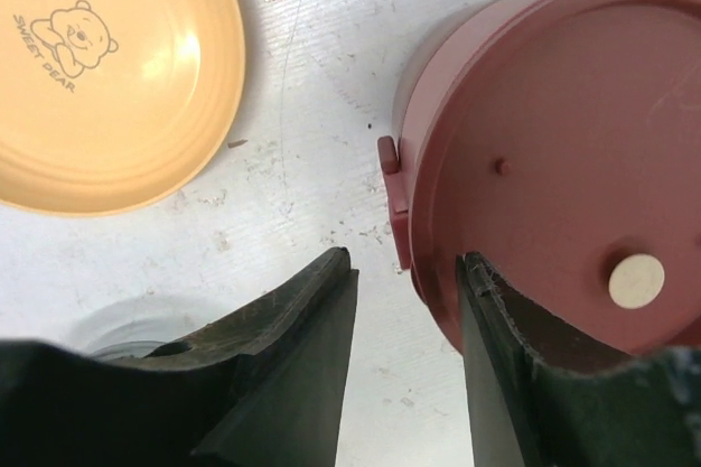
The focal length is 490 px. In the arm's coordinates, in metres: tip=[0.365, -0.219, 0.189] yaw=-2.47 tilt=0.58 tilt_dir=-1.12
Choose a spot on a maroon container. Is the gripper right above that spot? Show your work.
Maroon container: pixel (615, 136)
Where the gripper would land: (403, 246)
Error right in the image: about 0.072 m
Error up in the image: about 0.034 m
Image right, in the arm's axes = (cos(yaw), sin(yaw)) = (cos(-2.47), sin(-2.47)) = (-0.783, -0.622)
Image up, in the arm's axes = (-sin(yaw), cos(yaw)) = (0.622, -0.783)
Move = error right * image right + error up * image up = 0.072 * (-0.783, -0.622) + 0.034 * (0.622, -0.783) = (-0.035, -0.071) m
Target = tip + move = (0.365, -0.219) + (-0.035, -0.071) = (0.330, -0.290) m
Length of the move = sqrt((-0.035)^2 + (-0.071)^2) = 0.079 m
Lined up (within 0.02 m)? 0.079 >= 0.02, so no
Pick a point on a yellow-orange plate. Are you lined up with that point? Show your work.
Yellow-orange plate: pixel (97, 33)
Where the gripper would land: (403, 246)
Error right in the image: about -0.157 m
Error up in the image: about 0.070 m
Image right, in the arm's axes = (cos(yaw), sin(yaw)) = (cos(-2.47), sin(-2.47)) = (-0.783, -0.622)
Image up, in the arm's axes = (-sin(yaw), cos(yaw)) = (0.622, -0.783)
Move = error right * image right + error up * image up = -0.157 * (-0.783, -0.622) + 0.070 * (0.622, -0.783) = (0.166, 0.043) m
Target = tip + move = (0.365, -0.219) + (0.166, 0.043) = (0.531, -0.176) m
Length of the move = sqrt(0.166^2 + 0.043^2) = 0.171 m
Lined up (within 0.02 m)? 0.171 >= 0.02, so no
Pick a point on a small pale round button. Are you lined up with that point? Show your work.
Small pale round button: pixel (637, 276)
Where the gripper would land: (403, 246)
Error right in the image: about 0.084 m
Error up in the image: about -0.015 m
Image right, in the arm's axes = (cos(yaw), sin(yaw)) = (cos(-2.47), sin(-2.47)) = (-0.783, -0.622)
Image up, in the arm's axes = (-sin(yaw), cos(yaw)) = (0.622, -0.783)
Move = error right * image right + error up * image up = 0.084 * (-0.783, -0.622) + (-0.015) * (0.622, -0.783) = (-0.075, -0.041) m
Target = tip + move = (0.365, -0.219) + (-0.075, -0.041) = (0.290, -0.260) m
Length of the move = sqrt((-0.075)^2 + (-0.041)^2) = 0.085 m
Lined up (within 0.02 m)? 0.085 >= 0.02, so no
